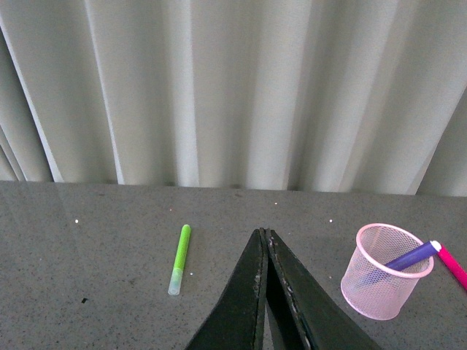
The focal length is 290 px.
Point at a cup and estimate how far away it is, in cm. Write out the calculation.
Location: (376, 289)
Edges: (363, 314), (405, 230)
Span in pixels = √((405 - 363)² + (314 - 230)²) = 94 px
Real span ≈ 12.5 cm
Depth = focal length · real span / span in pixels = 290 · 12.5 / 94 = 38.6 cm
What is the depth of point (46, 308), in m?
0.369
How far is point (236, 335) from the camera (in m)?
0.057
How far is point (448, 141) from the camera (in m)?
0.600
